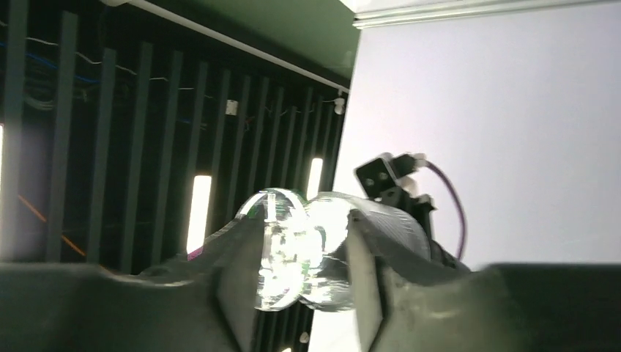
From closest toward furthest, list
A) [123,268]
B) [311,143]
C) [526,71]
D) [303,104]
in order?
1. [526,71]
2. [123,268]
3. [303,104]
4. [311,143]

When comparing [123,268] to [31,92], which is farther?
[123,268]

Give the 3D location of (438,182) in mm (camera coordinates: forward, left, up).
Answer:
(731, -291, -14)

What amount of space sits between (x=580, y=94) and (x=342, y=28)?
1.36 meters

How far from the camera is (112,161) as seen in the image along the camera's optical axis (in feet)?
4.68

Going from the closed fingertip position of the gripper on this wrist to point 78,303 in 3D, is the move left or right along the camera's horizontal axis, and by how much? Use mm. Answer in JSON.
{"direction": "left", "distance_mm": 21}

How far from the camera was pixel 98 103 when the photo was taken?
1.27 metres

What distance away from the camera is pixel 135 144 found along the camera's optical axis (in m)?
1.43

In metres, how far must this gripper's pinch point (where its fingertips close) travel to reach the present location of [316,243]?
0.02

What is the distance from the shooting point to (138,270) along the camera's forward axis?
1.67m

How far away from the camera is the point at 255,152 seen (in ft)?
6.64

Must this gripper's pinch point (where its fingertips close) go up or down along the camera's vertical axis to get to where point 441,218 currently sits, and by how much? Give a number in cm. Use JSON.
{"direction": "down", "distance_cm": 8.0}

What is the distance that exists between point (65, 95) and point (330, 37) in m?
1.28

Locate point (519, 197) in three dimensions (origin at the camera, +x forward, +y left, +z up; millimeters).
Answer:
(637, -420, -42)

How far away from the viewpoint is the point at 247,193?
2.07 m

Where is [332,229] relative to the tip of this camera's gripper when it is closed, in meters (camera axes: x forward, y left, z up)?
(0.022, -0.014, -0.012)

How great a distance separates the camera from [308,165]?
243.0 cm

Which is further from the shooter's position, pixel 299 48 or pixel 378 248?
pixel 299 48

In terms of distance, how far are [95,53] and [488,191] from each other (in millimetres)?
1433

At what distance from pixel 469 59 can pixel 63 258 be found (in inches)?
65.22

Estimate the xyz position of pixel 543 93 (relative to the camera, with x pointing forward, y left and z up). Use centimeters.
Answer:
(61.1, -45.1, 16.2)

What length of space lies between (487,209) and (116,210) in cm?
154.4

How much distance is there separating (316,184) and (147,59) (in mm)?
1515

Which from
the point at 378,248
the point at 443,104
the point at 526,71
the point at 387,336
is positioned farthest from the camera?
the point at 443,104

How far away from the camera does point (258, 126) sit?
1.97 metres

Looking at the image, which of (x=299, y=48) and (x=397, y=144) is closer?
(x=397, y=144)

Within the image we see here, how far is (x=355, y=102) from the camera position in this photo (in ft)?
2.82
